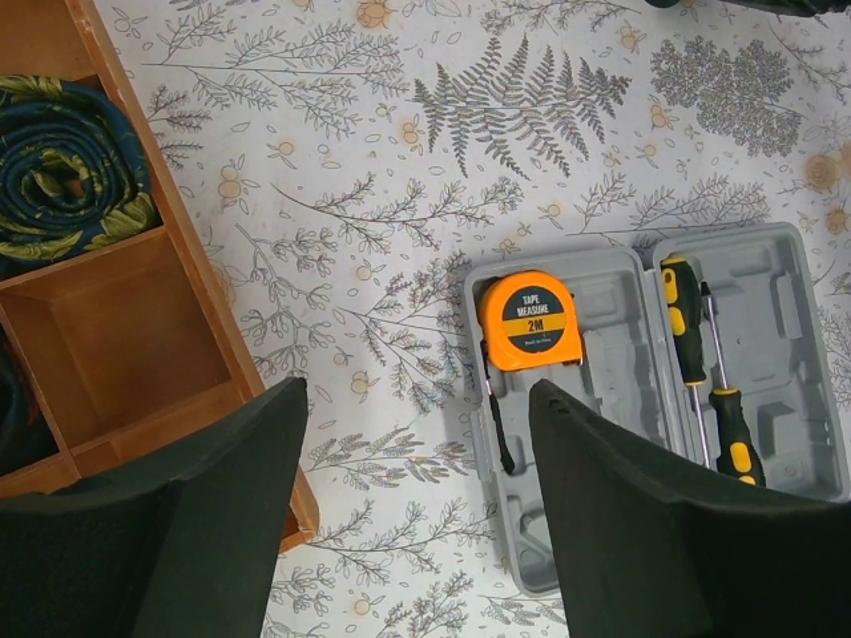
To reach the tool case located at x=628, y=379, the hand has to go right.
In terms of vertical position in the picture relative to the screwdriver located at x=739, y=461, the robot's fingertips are further up.
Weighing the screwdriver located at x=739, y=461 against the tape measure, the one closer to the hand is the tape measure.
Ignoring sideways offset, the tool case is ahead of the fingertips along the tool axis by 11.0 centimetres.
